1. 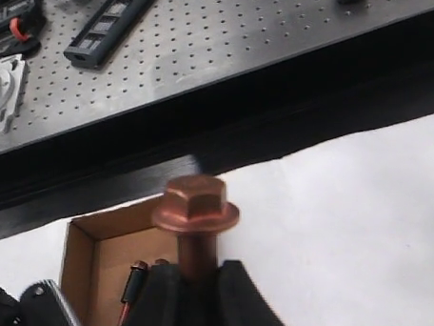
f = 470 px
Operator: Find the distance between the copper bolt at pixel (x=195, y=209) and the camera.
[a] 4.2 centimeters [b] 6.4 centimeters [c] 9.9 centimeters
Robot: [c]
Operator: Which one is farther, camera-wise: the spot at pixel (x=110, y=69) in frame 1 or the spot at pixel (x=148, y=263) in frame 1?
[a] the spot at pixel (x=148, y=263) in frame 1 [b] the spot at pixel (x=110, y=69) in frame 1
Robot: [b]
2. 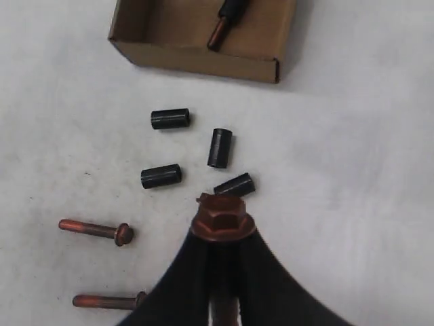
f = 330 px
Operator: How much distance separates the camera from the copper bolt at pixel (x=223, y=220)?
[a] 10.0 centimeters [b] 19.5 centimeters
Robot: [a]
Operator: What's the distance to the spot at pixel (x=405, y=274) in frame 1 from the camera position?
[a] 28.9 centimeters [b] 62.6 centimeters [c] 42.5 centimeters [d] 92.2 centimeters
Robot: [c]
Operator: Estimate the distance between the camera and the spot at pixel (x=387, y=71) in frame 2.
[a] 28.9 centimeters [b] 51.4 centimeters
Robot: [a]
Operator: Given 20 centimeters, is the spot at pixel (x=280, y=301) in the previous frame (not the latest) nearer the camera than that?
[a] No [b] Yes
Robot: [a]
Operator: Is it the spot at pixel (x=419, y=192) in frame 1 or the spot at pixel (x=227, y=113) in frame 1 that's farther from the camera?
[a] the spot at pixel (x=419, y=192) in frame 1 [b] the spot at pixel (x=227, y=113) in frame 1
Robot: [b]
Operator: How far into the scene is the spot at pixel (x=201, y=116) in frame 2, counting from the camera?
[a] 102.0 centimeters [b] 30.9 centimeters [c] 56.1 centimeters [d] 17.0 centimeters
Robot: [b]
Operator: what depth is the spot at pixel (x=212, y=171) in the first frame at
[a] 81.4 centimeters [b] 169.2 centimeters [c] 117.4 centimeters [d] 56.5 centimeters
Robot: [d]
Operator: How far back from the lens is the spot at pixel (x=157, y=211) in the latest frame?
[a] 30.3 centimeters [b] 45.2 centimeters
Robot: [a]
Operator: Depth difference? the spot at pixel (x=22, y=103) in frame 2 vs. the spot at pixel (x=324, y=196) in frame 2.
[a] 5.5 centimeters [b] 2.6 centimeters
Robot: [a]
